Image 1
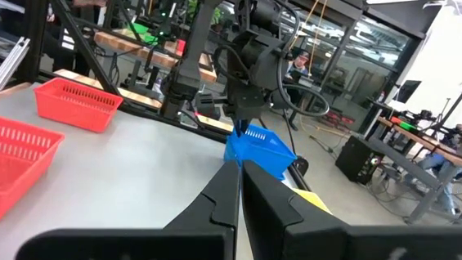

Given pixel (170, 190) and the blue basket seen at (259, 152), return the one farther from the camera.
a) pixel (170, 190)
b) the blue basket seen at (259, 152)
b
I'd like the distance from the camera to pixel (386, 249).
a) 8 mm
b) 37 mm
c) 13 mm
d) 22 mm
b
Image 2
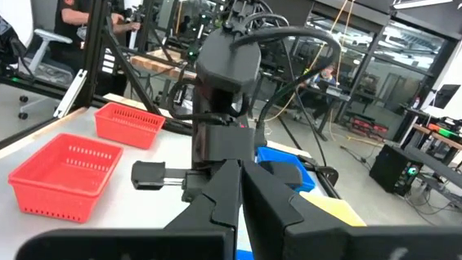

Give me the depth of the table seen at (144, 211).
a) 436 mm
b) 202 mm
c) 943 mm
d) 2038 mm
a
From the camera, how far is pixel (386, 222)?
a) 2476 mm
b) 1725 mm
a
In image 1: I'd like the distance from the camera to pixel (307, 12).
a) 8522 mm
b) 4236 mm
b
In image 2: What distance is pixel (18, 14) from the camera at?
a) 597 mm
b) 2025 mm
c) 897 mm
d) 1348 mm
b
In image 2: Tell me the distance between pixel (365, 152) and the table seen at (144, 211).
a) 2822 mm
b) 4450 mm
b
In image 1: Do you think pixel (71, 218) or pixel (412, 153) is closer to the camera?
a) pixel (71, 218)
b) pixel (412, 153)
a
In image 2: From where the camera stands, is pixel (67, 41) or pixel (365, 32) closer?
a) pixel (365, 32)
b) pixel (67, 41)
b
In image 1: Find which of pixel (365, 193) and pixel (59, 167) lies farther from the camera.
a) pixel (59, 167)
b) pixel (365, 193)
b
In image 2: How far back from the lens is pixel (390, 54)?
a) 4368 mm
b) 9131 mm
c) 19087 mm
a
